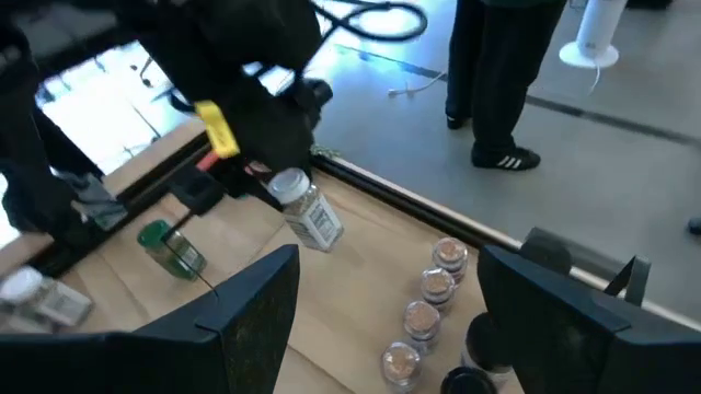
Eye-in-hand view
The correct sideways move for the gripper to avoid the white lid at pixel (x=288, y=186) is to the right.
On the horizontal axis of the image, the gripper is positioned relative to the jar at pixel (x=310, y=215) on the right.
